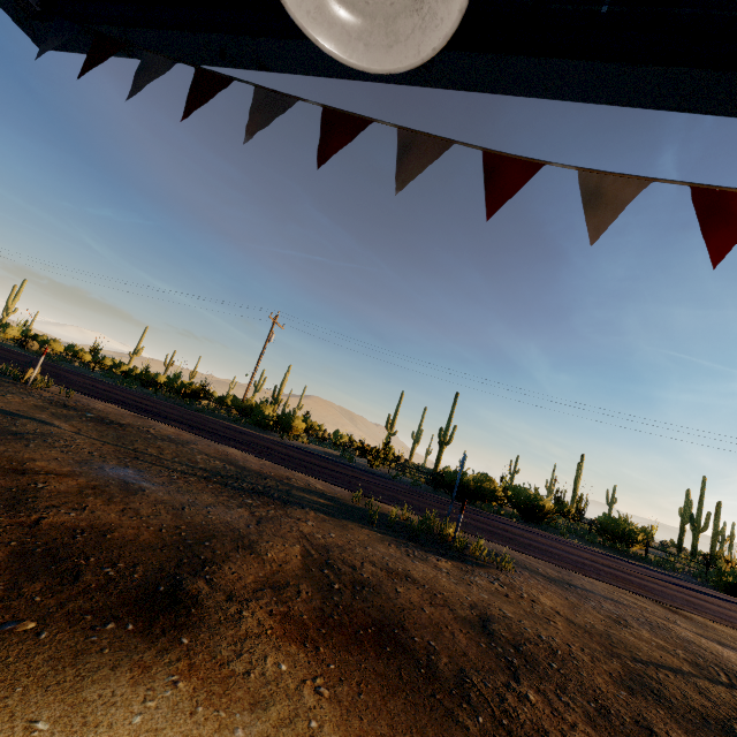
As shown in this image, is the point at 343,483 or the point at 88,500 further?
the point at 343,483

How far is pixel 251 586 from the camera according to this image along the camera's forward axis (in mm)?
3330

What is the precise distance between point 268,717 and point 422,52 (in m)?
3.00

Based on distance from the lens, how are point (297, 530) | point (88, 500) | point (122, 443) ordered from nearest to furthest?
point (88, 500) → point (297, 530) → point (122, 443)

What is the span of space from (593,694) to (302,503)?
15.6 ft

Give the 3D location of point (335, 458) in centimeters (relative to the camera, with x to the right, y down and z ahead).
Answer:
(-185, 509, 2073)

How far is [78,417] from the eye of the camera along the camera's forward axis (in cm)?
838

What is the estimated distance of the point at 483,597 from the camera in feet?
16.5

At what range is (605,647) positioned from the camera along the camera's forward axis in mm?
4594

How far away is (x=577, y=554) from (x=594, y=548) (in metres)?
6.38

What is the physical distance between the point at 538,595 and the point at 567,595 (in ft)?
3.33

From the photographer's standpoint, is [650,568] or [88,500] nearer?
[88,500]

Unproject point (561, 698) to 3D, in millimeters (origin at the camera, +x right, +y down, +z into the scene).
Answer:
(1658, 2836, 3168)

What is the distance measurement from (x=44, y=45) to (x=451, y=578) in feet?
23.4

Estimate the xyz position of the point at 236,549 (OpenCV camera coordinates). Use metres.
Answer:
(-1.43, 1.97, 4.01)

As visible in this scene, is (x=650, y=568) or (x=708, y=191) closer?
(x=708, y=191)

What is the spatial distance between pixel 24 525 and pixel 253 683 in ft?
8.33

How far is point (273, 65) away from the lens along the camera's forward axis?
2664 millimetres

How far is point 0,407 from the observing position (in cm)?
698

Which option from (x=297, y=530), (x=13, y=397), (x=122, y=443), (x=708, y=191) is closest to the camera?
(x=708, y=191)

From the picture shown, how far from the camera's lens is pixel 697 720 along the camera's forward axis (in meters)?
3.52

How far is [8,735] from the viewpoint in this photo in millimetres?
1551

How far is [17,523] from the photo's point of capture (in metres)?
3.19
